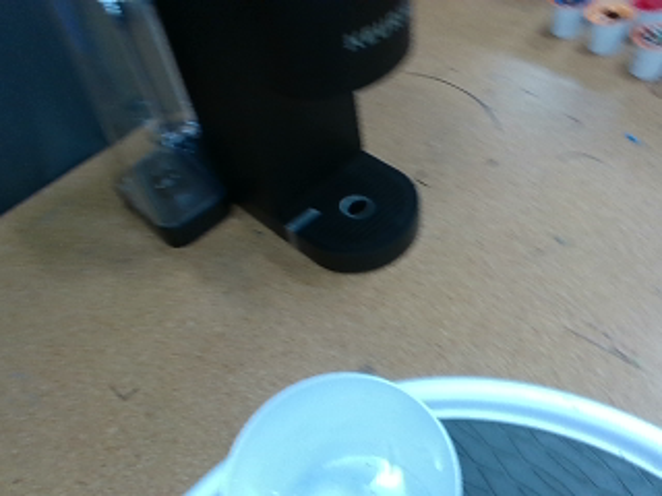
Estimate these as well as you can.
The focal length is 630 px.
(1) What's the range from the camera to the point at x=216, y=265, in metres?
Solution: 0.602 meters.
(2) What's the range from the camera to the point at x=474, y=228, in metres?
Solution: 0.585 meters.
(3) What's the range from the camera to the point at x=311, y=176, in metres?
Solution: 0.596 meters.
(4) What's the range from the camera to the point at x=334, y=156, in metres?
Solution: 0.601 meters.
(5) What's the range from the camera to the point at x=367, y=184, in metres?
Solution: 0.602 meters.
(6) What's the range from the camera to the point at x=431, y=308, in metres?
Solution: 0.534 meters.
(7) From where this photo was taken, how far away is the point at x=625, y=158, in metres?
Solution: 0.615 meters.
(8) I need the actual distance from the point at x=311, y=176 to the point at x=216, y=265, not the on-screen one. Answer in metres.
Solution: 0.124 meters.
